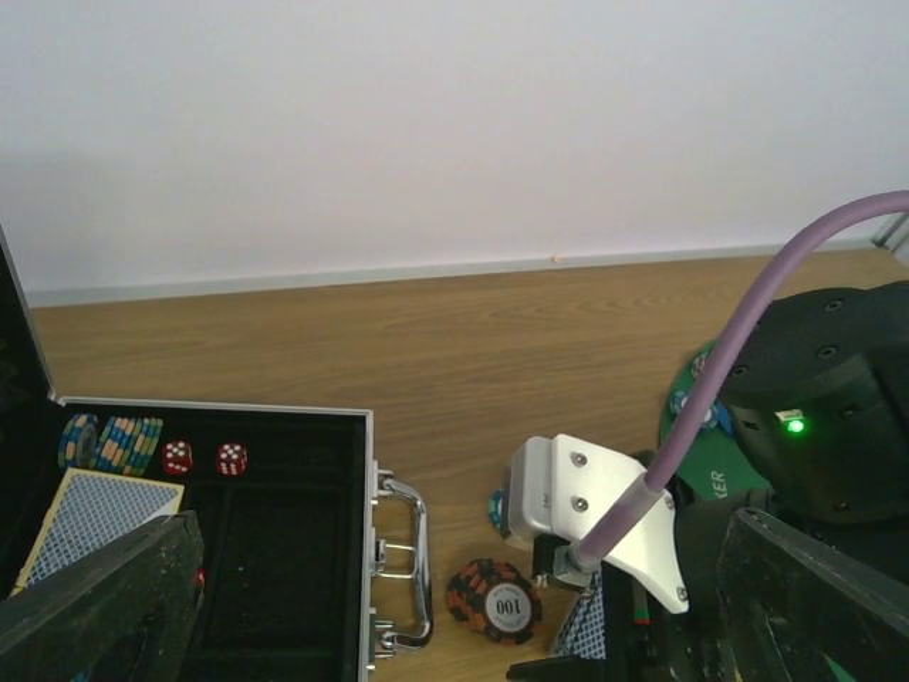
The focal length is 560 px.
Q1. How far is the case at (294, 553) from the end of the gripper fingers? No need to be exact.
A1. about 29 cm

